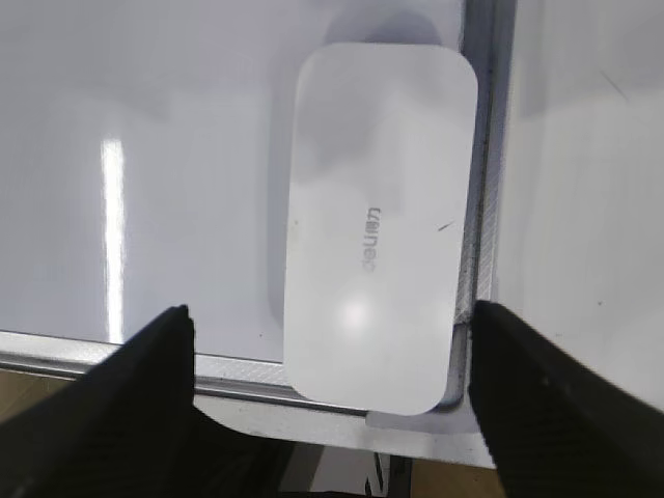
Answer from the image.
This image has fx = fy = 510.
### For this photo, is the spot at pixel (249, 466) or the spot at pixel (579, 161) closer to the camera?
the spot at pixel (579, 161)

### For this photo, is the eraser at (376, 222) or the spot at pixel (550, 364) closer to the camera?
the spot at pixel (550, 364)

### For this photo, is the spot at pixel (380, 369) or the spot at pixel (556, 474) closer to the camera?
the spot at pixel (556, 474)

